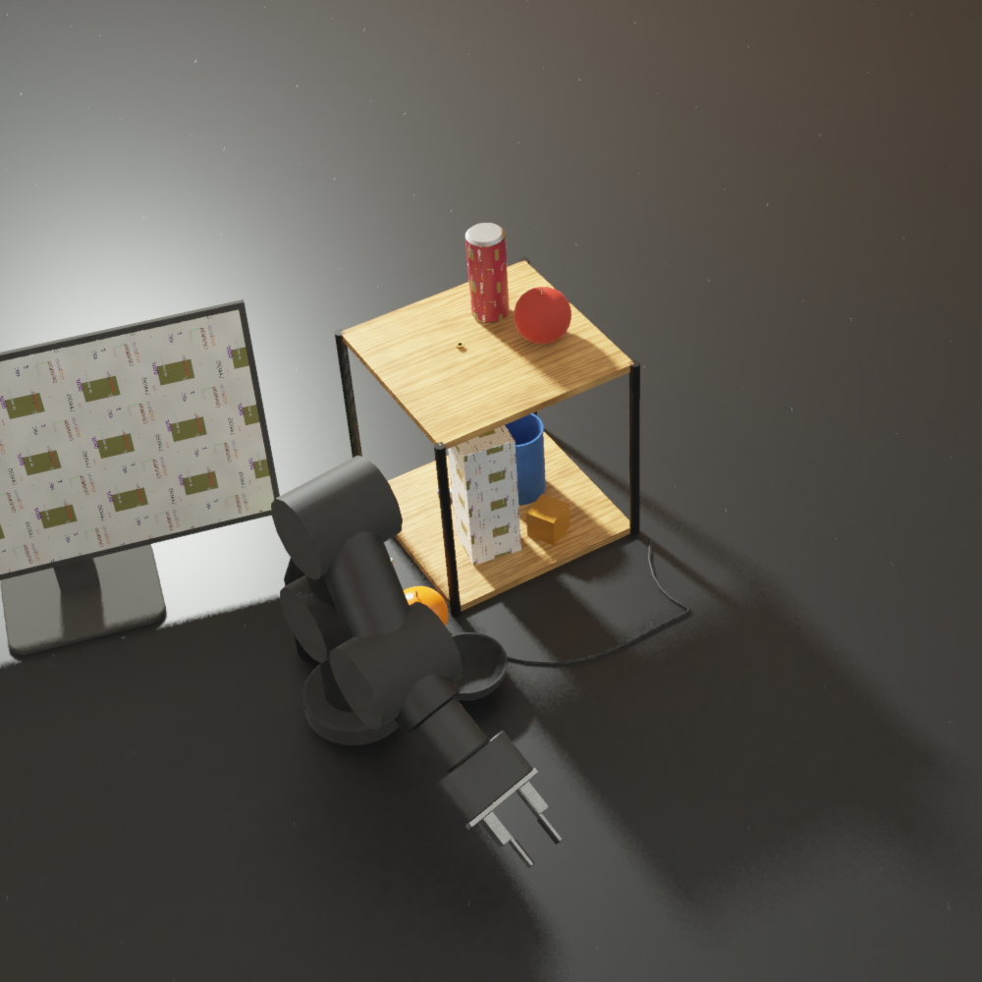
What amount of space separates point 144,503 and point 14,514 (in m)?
0.17

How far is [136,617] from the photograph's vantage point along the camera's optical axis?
2482 mm

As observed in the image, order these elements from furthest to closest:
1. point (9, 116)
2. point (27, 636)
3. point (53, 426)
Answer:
point (9, 116)
point (27, 636)
point (53, 426)

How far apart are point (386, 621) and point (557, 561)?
1.730 ft

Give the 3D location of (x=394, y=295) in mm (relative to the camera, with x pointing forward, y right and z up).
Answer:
(3020, -164, 332)

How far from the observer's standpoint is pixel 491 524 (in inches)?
97.63

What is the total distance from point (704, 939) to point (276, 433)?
3.606 ft

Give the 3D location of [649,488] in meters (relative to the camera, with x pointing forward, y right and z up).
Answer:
(2.633, 0.235, 0.004)

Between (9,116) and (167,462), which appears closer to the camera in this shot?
(167,462)

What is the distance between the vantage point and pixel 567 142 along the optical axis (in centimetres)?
334.3

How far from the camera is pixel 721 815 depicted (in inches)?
86.33

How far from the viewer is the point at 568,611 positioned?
2460 mm

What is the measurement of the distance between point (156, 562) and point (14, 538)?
0.23 metres

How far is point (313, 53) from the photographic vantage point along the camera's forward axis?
11.960ft

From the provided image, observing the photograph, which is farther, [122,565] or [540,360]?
[122,565]

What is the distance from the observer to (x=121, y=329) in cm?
225.1

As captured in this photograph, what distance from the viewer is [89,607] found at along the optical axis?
8.206 feet

